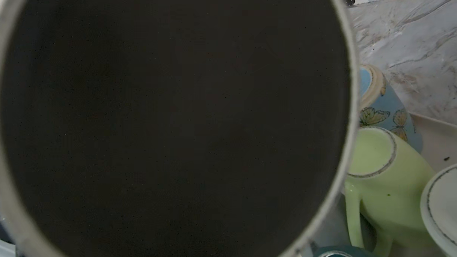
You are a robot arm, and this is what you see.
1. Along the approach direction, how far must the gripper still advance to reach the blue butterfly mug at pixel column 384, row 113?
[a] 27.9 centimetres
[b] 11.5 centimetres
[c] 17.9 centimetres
c
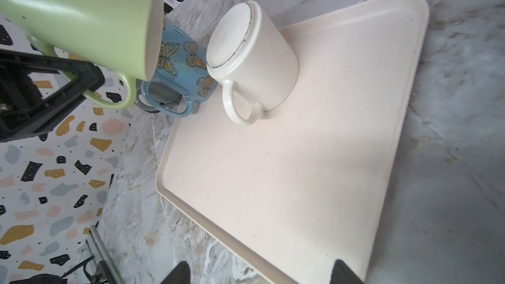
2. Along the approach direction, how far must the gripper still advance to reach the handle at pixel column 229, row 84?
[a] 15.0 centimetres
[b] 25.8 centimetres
a
